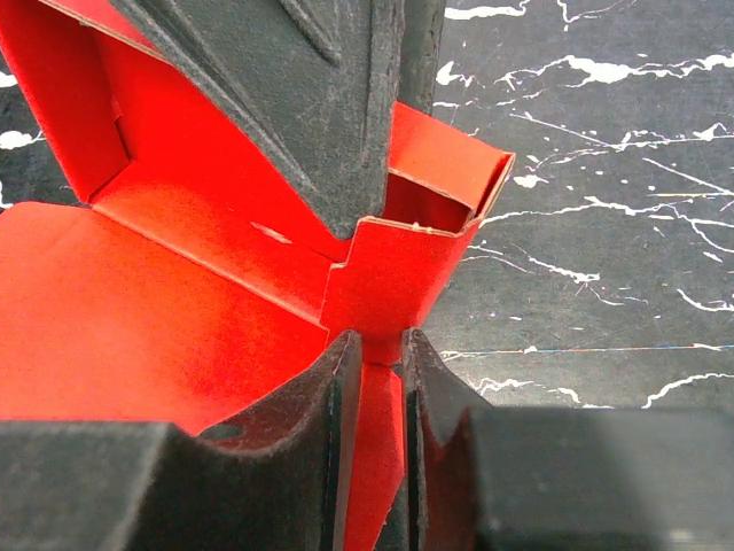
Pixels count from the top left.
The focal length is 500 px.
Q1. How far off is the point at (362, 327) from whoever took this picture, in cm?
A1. I'd say 14.0 cm.

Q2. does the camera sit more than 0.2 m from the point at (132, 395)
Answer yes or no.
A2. no

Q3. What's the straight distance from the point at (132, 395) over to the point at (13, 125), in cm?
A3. I get 15.4 cm.

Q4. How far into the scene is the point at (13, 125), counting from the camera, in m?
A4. Approximately 0.221 m.

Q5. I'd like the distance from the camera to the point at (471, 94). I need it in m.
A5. The depth is 0.214 m.

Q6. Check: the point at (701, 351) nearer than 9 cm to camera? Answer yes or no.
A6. no

